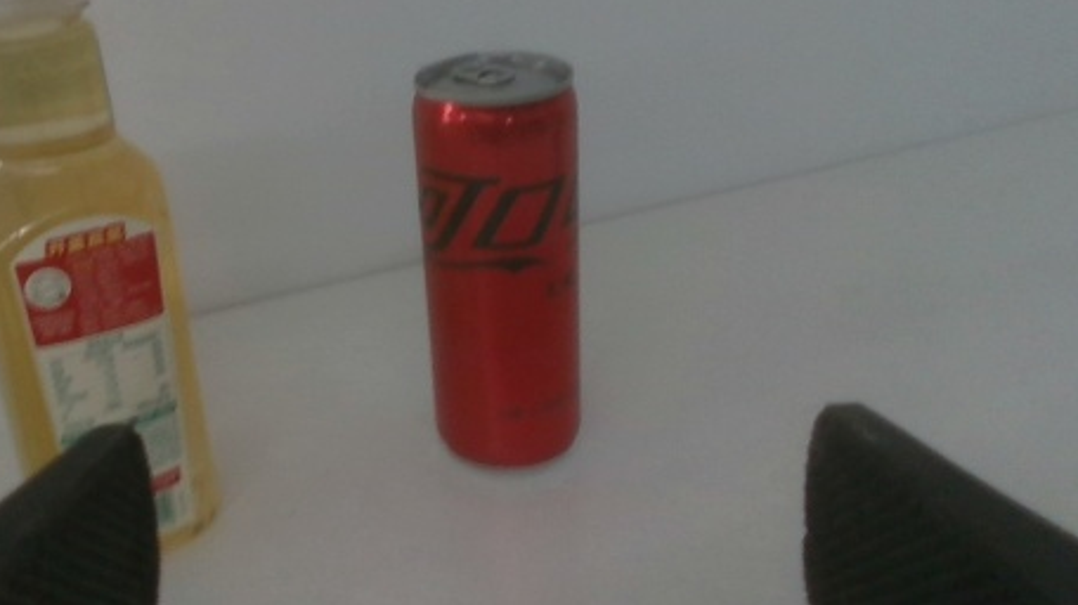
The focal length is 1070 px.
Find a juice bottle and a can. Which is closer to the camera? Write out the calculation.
Juice bottle: pixel (72, 246), depth ≈ 31.8 cm
Can: pixel (497, 258), depth ≈ 35.8 cm
Comparison: 31.8 < 35.8
Answer: juice bottle
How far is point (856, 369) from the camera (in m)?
0.46
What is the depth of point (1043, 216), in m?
0.60
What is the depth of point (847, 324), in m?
0.50
